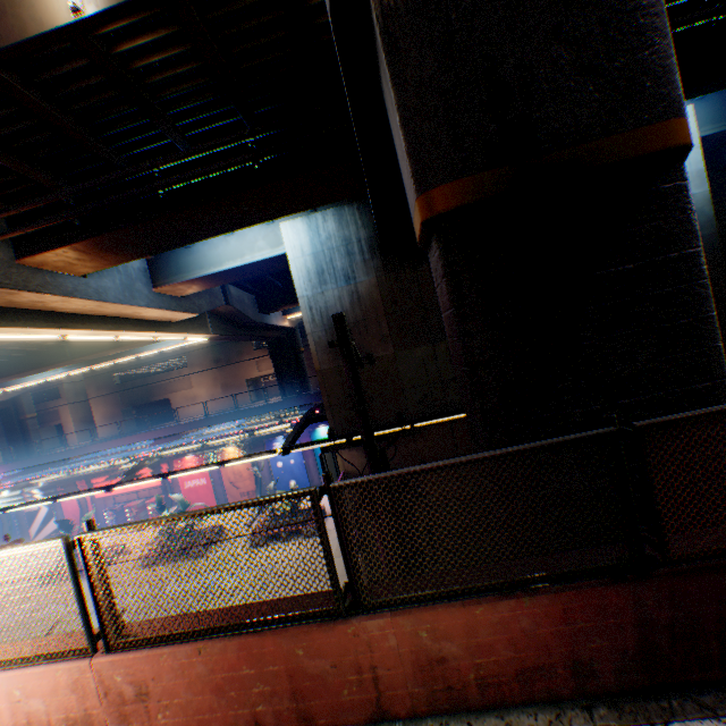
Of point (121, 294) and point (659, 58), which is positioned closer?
point (659, 58)

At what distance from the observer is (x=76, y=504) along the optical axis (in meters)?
29.3

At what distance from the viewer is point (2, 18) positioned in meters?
5.75

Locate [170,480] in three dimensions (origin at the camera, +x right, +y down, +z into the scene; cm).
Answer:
(-1455, 888, 2747)

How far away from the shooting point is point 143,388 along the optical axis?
50969 mm

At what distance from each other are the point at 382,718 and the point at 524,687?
1.29 meters

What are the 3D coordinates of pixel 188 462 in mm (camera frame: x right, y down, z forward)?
(-13484, 7686, 28109)

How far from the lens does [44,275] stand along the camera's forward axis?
410 inches

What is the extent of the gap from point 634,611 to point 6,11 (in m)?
11.3

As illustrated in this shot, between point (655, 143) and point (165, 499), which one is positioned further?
point (165, 499)

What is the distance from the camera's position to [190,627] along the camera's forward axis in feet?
11.2

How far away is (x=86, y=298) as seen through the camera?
1167 centimetres

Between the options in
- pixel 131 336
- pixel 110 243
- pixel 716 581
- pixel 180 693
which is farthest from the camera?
pixel 131 336

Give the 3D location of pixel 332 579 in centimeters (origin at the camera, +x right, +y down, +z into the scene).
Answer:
(-27, 192, 323)

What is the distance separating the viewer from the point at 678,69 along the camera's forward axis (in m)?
8.19

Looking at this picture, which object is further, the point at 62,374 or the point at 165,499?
the point at 62,374

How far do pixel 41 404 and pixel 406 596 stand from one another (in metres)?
67.6

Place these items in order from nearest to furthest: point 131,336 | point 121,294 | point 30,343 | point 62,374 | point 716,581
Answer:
1. point 716,581
2. point 121,294
3. point 131,336
4. point 30,343
5. point 62,374

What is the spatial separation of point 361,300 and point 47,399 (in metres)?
59.5

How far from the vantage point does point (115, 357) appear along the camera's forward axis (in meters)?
33.5

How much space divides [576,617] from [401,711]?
177cm

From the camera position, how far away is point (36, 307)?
11305 mm

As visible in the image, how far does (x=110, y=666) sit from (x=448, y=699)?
323 centimetres
